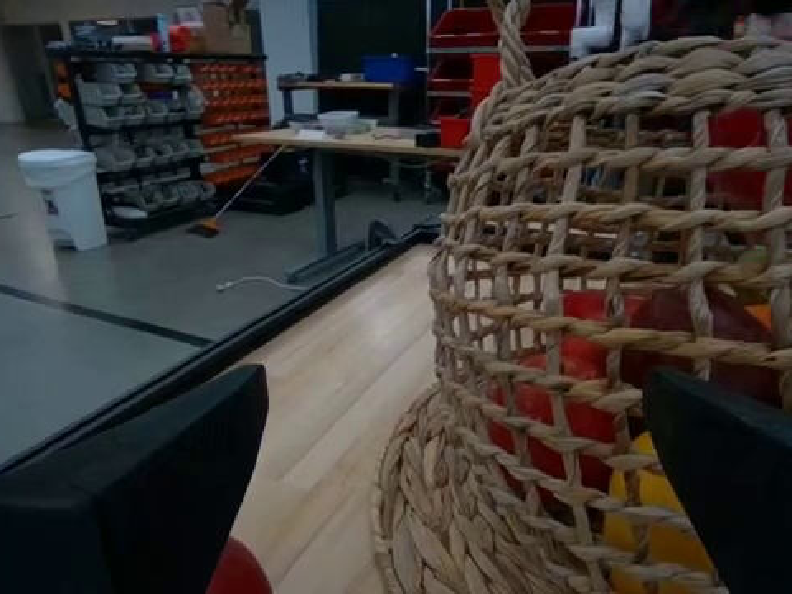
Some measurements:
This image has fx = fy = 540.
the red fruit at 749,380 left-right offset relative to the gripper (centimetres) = right by 9.9
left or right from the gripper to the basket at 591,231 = right
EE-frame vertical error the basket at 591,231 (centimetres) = up by 1.0
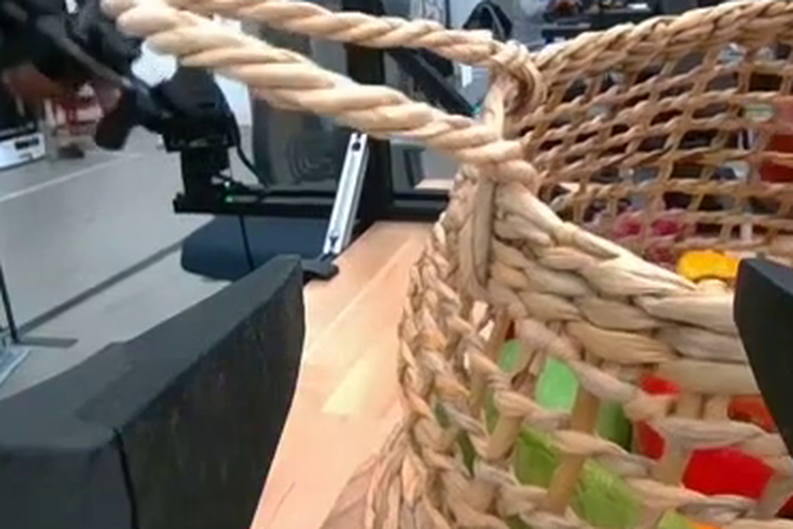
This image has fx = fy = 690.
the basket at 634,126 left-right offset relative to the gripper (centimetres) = right by 8.1
